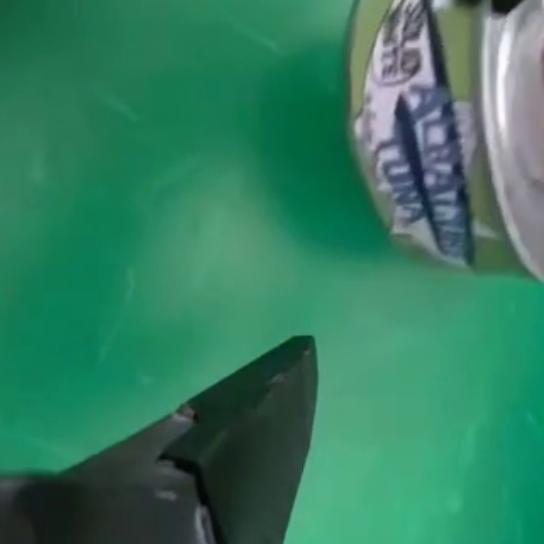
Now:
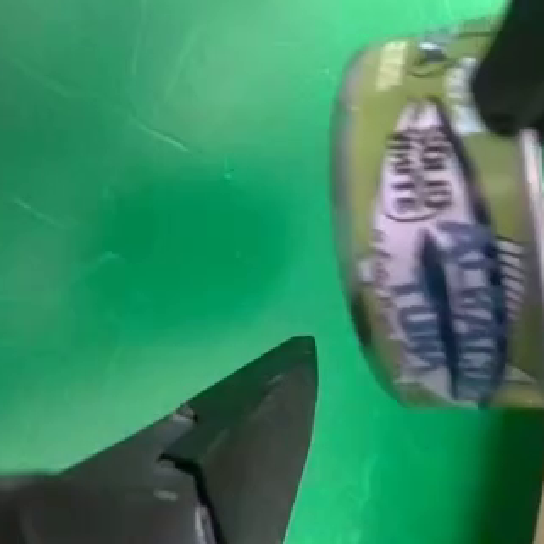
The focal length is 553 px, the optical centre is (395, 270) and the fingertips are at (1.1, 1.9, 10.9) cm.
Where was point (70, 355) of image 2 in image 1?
[155, 264]
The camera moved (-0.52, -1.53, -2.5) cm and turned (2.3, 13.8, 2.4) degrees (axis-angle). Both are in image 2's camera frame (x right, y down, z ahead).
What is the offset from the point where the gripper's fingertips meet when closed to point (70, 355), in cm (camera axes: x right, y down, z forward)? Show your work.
In image 1: (155, 264)
Lens distortion: small
Without the rotation = (155, 264) rotated by (-2.3, -13.8, -2.4) degrees = (-25, 302)
Shift in x = -25 − 70 = -95 px
Pixels from centre = -25 − 395 = -420 px
Depth = (focal length × move right − pixels from centre × move ahead) ÷ shift = (553 × (-0.52) − (-420) × (-2.5)) ÷ (-95) = (-287.56 − 1050) ÷ (-95) = -1337.56 ÷ (-95) = 14.1 cm
Right of the camera = (x − centre x) × depth ÷ focal length = (70 − 395) × 14.1 ÷ 553 = -8.3 cm
Down from the camera = (y − centre y) × depth ÷ focal length = (355 − 270) × 14.1 ÷ 553 = 2.2 cm
From the fingertips = (right, down, depth) − fingertips = (-8.3, 2.2, 14.1) − (1.1, 1.9, 10.9) = (-9.4, 0.3, 3.2) cm
Between the fingers? no
